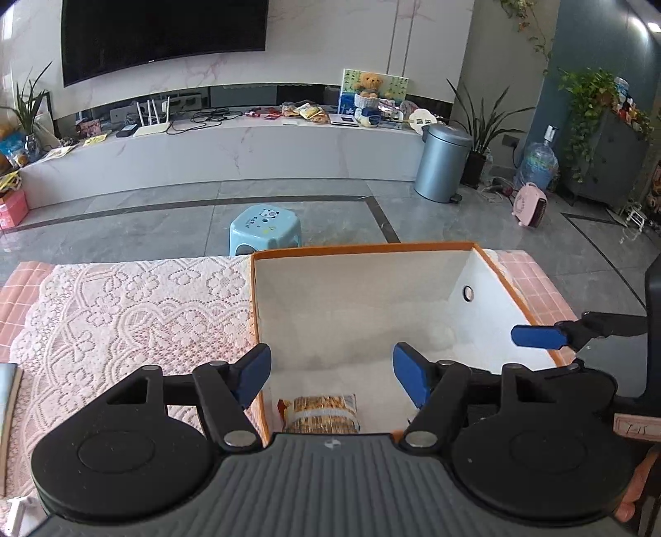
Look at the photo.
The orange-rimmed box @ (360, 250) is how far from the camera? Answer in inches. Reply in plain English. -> From the look of it, the orange-rimmed box @ (360, 250) is 14 inches from the camera.
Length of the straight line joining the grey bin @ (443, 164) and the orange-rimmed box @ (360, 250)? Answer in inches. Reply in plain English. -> The direct distance between the grey bin @ (443, 164) and the orange-rimmed box @ (360, 250) works out to 54 inches.
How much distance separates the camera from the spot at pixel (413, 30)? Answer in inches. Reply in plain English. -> The camera sees the spot at pixel (413, 30) at a depth of 52 inches.
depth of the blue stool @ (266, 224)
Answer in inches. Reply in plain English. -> The blue stool @ (266, 224) appears at a camera distance of 40 inches.
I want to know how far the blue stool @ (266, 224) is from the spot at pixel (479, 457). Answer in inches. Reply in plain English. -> The distance from the blue stool @ (266, 224) to the spot at pixel (479, 457) is 40 inches.
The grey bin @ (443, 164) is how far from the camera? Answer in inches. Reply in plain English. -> From the lens, the grey bin @ (443, 164) is about 58 inches away.
